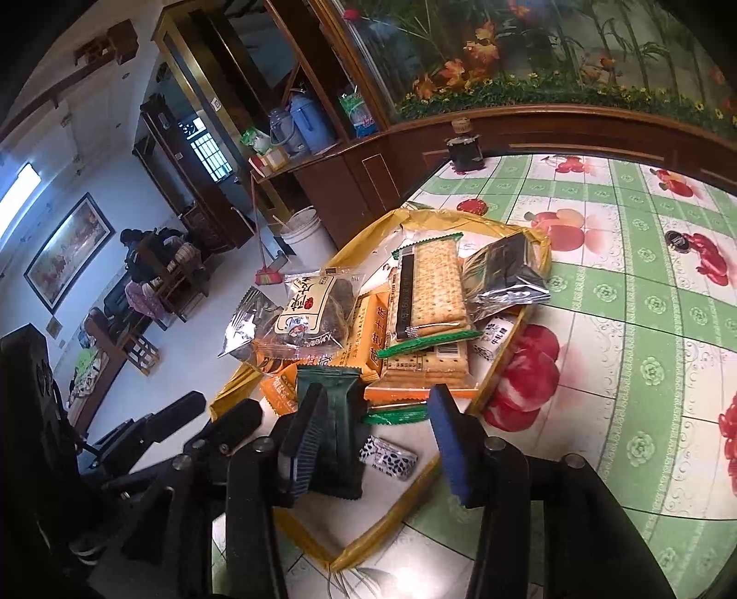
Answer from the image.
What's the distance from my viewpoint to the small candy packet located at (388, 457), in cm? 16.3 centimeters
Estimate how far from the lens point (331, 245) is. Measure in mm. 1872 millimeters
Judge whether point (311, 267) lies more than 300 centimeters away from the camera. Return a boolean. false
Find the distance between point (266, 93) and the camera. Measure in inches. 57.4 inches
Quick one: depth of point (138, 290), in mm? 2260 millimeters
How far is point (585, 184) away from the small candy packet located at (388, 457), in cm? 41.6 centimeters
